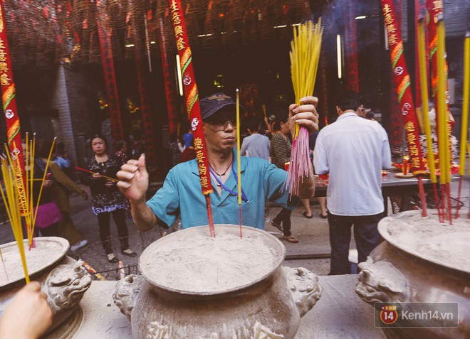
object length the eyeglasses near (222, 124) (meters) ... 0.12
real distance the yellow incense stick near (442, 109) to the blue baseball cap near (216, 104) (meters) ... 0.78
